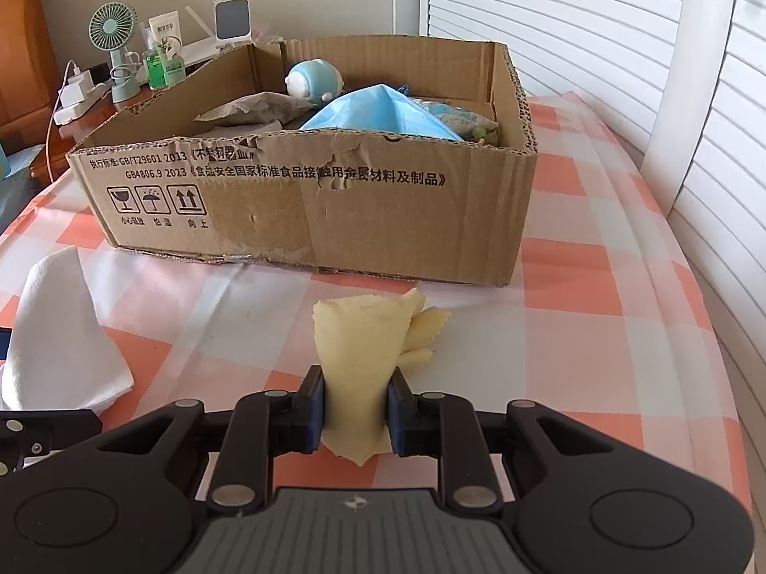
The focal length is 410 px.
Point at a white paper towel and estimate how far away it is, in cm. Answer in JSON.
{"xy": [62, 360], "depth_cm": 14.5}
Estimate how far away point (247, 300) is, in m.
0.202
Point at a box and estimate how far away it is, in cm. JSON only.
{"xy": [337, 199], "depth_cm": 17.4}
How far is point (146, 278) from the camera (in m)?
0.220
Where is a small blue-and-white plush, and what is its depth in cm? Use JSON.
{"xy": [312, 80], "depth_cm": 31.0}
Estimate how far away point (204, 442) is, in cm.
9.0
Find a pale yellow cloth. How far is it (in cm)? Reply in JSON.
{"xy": [364, 336], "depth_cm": 14.3}
